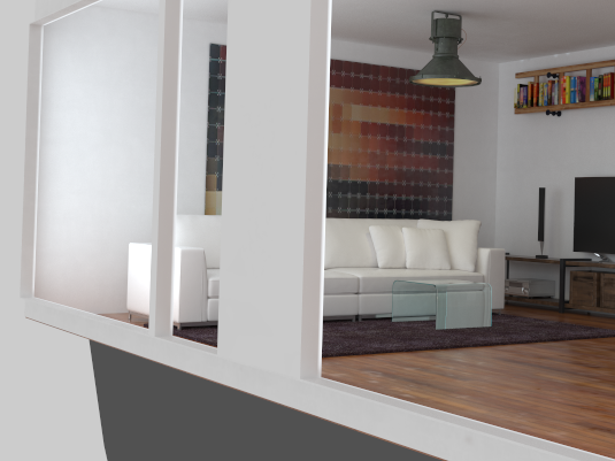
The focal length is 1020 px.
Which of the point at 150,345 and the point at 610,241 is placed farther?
the point at 610,241

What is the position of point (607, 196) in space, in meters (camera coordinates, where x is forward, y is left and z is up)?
(9.11, -2.73, 0.31)

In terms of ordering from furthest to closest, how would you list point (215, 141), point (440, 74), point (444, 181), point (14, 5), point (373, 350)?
1. point (444, 181)
2. point (14, 5)
3. point (215, 141)
4. point (440, 74)
5. point (373, 350)

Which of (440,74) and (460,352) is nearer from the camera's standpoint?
(460,352)

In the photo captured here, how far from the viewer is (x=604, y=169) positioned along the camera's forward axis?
940 cm

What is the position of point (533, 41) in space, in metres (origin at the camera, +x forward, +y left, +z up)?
(9.26, -2.09, 1.74)

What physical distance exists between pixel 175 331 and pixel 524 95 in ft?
15.4

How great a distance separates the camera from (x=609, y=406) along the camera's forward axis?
4794 mm

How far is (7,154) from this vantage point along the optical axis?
377 inches

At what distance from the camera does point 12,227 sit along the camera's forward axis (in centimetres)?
955

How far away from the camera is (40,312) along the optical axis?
7.81 m

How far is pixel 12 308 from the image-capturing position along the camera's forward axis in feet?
30.7

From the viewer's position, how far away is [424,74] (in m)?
7.89

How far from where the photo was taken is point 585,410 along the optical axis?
15.3 feet

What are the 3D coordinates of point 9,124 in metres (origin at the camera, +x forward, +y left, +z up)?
(9.62, 2.75, 0.99)

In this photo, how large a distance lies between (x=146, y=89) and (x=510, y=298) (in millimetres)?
4064

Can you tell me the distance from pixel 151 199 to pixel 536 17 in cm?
353

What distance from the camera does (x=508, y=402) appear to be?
4.84m

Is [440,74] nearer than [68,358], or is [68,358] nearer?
[440,74]

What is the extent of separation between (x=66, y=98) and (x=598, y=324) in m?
4.74

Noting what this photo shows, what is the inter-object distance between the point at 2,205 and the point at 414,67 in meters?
4.13

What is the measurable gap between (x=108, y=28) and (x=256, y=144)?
4.12 meters

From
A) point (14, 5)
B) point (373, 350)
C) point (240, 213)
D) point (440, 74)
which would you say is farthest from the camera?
point (14, 5)
